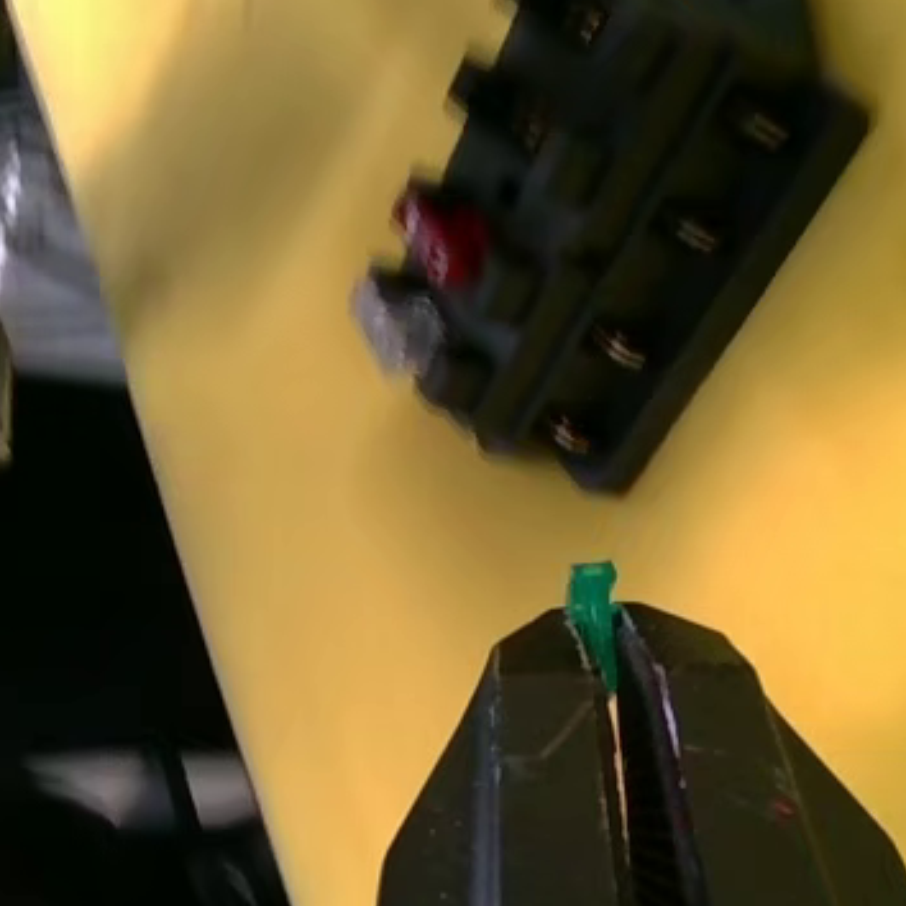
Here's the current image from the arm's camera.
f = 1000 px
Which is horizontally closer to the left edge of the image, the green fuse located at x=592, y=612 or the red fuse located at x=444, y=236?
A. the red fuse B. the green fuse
A.
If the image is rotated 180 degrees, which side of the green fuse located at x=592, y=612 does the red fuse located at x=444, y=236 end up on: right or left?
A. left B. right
B.
